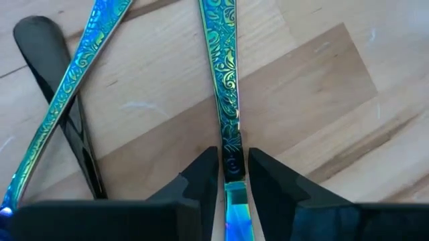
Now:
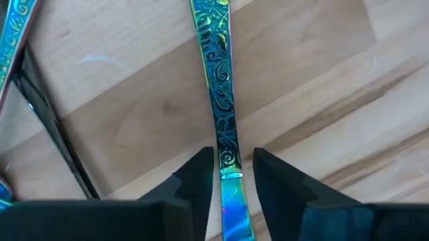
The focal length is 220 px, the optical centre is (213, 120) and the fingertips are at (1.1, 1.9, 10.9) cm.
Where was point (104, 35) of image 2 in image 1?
[147, 85]
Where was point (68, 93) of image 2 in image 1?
[107, 136]
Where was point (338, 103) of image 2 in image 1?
[353, 146]
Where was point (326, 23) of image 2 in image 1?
[336, 78]
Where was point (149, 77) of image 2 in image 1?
[184, 122]
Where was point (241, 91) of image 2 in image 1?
[267, 138]
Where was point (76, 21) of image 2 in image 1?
[124, 73]
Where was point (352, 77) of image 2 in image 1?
[363, 122]
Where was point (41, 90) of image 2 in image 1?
[83, 133]
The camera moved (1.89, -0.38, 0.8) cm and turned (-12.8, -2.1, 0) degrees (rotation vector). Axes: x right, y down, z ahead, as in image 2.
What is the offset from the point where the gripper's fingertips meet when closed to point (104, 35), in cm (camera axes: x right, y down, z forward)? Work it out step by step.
Match in image 1: (147, 85)
Lens distortion: small
Corrected for the turn = (147, 85) rotated by (12.8, 2.1, 0) degrees = (152, 33)
Disparity in x = 152 - 104 = 48 px
Pixels from centre = 152 - 213 = -61 px
Depth = (focal length × move right - pixels from centre × move ahead) / disparity = (220 × 1.89 - (-61) × 0.8) / 48 = (415.8 - (-48.8)) / 48 = 464.6 / 48 = 9.7 cm
Right of the camera = (x - centre x) × depth / focal length = (104 - 213) × 9.7 / 220 = -4.8 cm
Down from the camera = (y - centre y) × depth / focal length = (35 - 120) × 9.7 / 220 = -3.7 cm
From the fingertips = (right, down, depth) - fingertips = (-4.8, -3.7, 9.7) - (1.1, 1.9, 10.9) = (-5.9, -5.6, -1.2) cm
Between the fingers? no
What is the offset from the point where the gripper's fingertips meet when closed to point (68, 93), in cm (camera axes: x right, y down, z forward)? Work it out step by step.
Match in image 1: (107, 136)
Lens distortion: small
Corrected for the turn = (107, 136) rotated by (12.8, 2.1, 0) degrees = (116, 87)
Disparity in x = 116 - 68 = 48 px
Pixels from centre = 116 - 213 = -97 px
Depth = (focal length × move right - pixels from centre × move ahead) / disparity = (220 × 1.89 - (-97) × 0.8) / 48 = (415.8 - (-77.6)) / 48 = 493.4 / 48 = 10.3 cm
Right of the camera = (x - centre x) × depth / focal length = (68 - 213) × 10.3 / 220 = -6.8 cm
Down from the camera = (y - centre y) × depth / focal length = (93 - 120) × 10.3 / 220 = -1.3 cm
From the fingertips = (right, down, depth) - fingertips = (-6.8, -1.3, 10.3) - (1.1, 1.9, 10.9) = (-7.9, -3.2, -0.6) cm
Between the fingers? no
